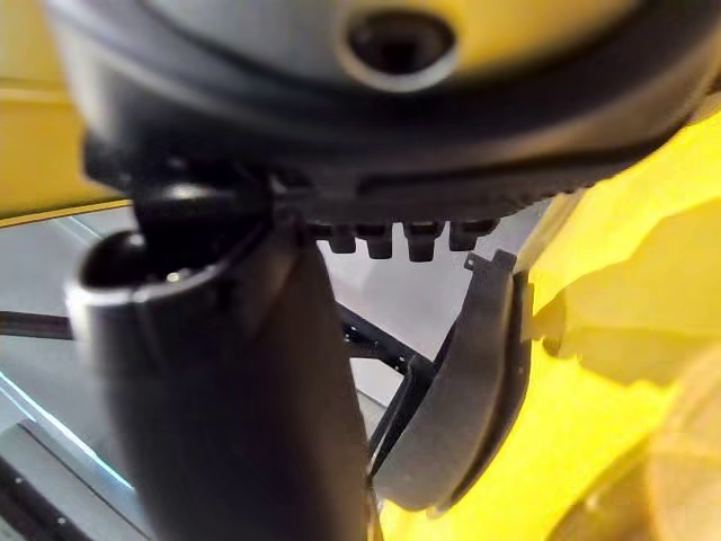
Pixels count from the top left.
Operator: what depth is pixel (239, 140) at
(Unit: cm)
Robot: 5 cm
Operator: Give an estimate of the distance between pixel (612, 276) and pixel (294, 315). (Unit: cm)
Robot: 14 cm
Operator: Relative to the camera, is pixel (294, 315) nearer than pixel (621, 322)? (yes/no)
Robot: yes
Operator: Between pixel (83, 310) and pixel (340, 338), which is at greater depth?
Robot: pixel (340, 338)
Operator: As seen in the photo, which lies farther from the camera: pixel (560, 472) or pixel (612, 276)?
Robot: pixel (612, 276)
